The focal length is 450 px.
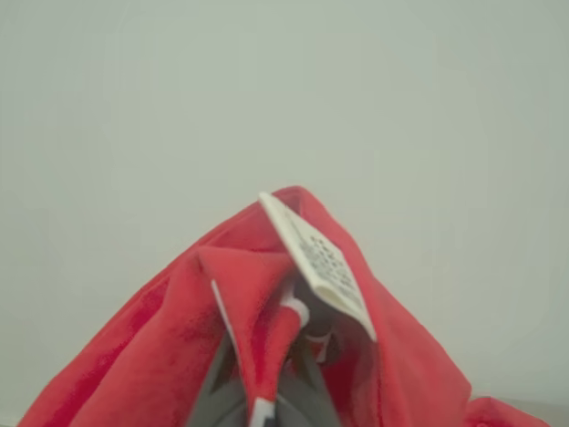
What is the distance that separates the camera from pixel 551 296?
0.670 m

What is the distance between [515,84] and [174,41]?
44.3 cm

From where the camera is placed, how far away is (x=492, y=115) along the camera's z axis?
607 millimetres

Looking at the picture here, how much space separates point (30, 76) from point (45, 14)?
0.090 m

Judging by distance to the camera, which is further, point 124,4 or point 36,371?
point 36,371

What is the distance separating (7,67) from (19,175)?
162 millimetres

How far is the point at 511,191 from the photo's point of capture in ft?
2.081

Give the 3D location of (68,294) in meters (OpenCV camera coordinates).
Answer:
(-0.368, 0.137, 0.740)

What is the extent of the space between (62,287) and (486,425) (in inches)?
25.87

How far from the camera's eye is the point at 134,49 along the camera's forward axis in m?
0.627

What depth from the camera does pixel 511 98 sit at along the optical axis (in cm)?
59.9

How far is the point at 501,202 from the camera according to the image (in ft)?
2.098

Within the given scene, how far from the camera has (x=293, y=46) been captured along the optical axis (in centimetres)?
60.8

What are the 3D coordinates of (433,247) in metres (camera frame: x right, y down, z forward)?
(0.212, 0.051, 0.666)

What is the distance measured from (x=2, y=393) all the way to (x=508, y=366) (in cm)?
90.0

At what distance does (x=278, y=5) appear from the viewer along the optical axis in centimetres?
59.3

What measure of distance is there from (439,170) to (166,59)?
1.319 ft

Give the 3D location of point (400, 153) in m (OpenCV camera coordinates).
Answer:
(0.156, -0.080, 0.634)

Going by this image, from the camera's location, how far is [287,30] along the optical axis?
602 mm

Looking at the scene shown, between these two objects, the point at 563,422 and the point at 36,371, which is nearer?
the point at 563,422
